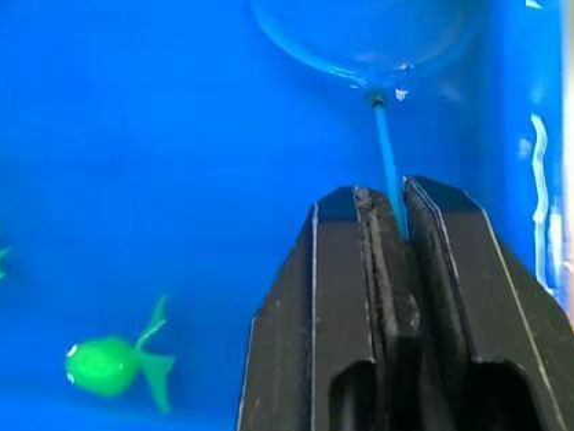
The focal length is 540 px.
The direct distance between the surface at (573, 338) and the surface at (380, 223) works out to 3.0 centimetres.
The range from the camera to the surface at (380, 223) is 7.9 centimetres.
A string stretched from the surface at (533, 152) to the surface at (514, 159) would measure 0.4 centimetres.
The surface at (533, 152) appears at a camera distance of 10.3 centimetres.
